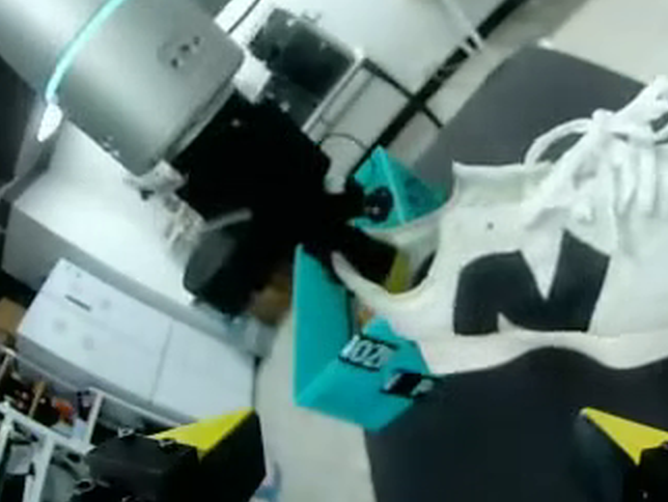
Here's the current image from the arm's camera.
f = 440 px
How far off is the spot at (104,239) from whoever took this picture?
3.30 m

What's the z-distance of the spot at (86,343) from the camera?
2.66 m

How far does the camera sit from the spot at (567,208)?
0.18 m

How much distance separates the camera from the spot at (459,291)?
0.24 m

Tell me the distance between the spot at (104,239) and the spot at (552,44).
3.55 m

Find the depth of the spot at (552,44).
2.12 m

